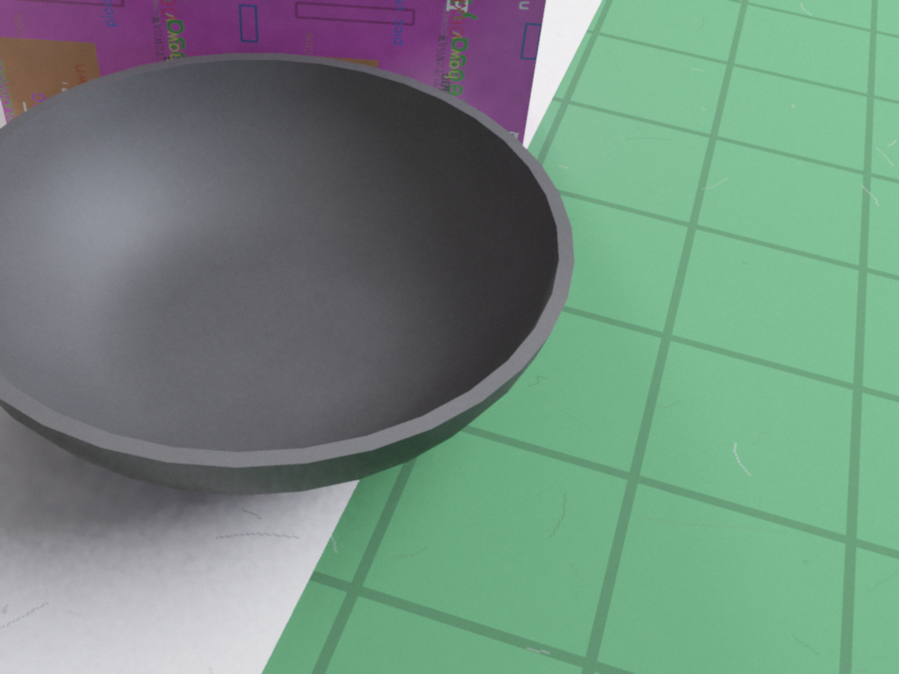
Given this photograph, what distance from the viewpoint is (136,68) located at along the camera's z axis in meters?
0.240

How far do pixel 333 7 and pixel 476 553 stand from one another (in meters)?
0.130

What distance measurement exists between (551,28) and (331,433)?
0.183 metres

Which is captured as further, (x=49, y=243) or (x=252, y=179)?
(x=252, y=179)

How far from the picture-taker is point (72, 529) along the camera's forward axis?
19.6cm

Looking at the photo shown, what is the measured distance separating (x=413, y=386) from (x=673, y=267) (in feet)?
0.263

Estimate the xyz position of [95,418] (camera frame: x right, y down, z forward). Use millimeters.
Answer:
(-66, 15, 202)

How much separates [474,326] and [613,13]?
0.171 metres

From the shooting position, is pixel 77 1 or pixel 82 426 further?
pixel 77 1

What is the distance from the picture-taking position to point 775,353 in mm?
245

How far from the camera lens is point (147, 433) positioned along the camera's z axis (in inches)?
8.08

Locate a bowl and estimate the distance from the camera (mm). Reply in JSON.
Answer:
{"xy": [267, 270], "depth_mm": 244}

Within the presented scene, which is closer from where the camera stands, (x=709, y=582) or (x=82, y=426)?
(x=82, y=426)

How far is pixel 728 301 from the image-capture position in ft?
0.842

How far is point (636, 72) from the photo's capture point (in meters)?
0.328

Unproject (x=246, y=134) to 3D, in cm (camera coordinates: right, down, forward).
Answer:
(-4.7, -4.7, 25.3)

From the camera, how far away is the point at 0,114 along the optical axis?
11.18 inches

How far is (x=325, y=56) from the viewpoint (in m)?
0.258
